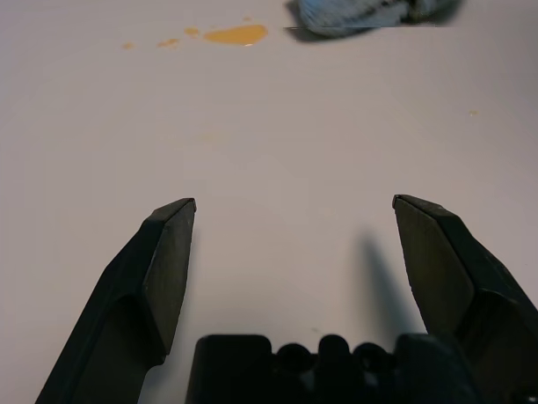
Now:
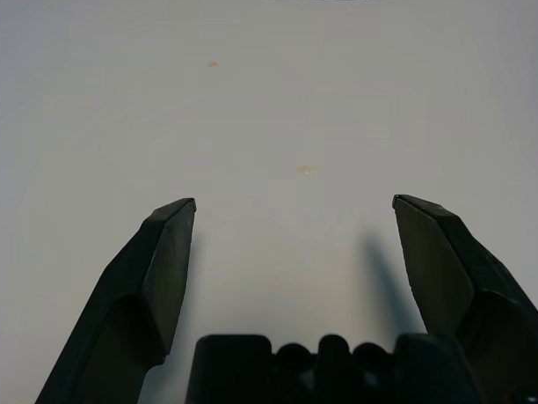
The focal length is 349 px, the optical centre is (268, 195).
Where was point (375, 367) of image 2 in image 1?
on the gripper
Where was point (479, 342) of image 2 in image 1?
on the gripper
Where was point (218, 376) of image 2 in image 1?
on the gripper
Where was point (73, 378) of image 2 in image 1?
on the gripper
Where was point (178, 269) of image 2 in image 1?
on the gripper
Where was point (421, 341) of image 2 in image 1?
on the gripper
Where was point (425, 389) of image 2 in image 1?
on the gripper
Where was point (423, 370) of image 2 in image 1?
on the gripper
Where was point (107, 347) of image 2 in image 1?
on the gripper
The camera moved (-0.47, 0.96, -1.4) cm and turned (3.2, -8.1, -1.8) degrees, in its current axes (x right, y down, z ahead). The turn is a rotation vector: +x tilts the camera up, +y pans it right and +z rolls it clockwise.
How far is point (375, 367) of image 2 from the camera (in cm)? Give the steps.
Same point in image 1: it moves with the camera, so can't triangulate
Depth by eye: about 6.3 cm
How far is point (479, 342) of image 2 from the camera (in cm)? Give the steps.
Same point in image 1: it moves with the camera, so can't triangulate
Depth by eye: about 8.1 cm
